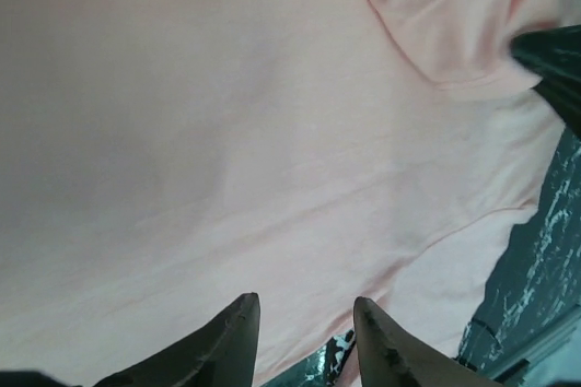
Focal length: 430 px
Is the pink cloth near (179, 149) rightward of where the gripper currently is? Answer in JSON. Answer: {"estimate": false}
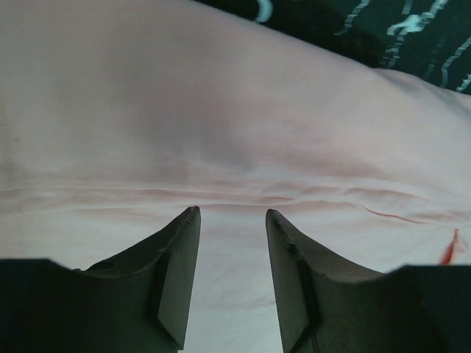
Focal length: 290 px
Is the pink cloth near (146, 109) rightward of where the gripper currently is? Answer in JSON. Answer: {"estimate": false}
